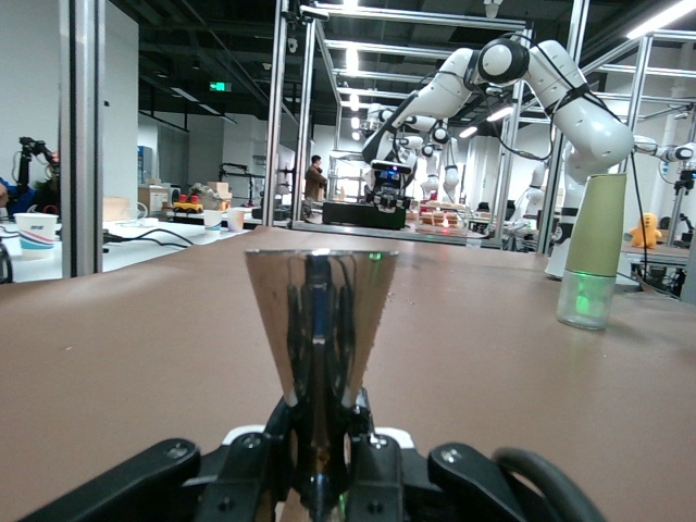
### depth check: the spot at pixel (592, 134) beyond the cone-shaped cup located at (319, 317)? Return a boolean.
True

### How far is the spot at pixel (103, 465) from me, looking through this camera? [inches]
9.5 in

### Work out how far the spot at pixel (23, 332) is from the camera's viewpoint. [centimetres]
42.5 cm

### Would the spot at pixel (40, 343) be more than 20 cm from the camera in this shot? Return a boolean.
True

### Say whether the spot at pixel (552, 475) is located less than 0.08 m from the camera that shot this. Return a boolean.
False

